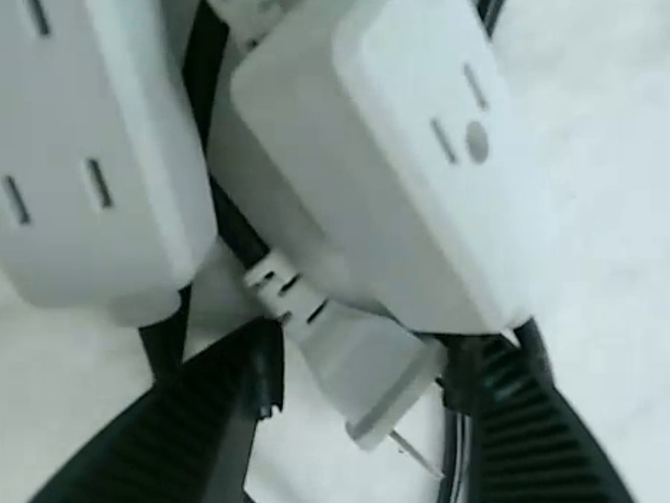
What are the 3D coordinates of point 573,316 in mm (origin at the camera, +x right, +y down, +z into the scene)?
(47, 13, 126)

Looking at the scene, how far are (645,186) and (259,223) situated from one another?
71 millimetres

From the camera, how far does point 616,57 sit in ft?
0.364

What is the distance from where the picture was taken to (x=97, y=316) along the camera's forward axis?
0.372ft

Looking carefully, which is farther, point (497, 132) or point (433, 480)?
point (433, 480)

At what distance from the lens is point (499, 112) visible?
89 millimetres

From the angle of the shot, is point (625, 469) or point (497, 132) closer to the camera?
point (497, 132)

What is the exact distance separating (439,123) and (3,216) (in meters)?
0.057

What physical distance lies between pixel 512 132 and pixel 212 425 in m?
0.062

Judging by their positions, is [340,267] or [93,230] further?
[340,267]

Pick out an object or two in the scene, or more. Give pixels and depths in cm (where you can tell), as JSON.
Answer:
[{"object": "double outlet block", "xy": [49, 116], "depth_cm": 7.9}, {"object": "black cord", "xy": [202, 73]}, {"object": "grounded outlet block", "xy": [395, 132], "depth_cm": 7.6}]

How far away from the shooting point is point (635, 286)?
0.126 meters

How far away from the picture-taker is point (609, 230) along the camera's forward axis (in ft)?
0.399

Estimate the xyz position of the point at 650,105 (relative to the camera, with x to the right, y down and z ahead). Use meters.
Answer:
(0.056, -0.026, 0.115)

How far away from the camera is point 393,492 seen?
0.437 ft

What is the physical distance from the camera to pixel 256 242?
4.37 inches

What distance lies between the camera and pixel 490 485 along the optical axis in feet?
0.281

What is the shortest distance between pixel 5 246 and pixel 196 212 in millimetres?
25
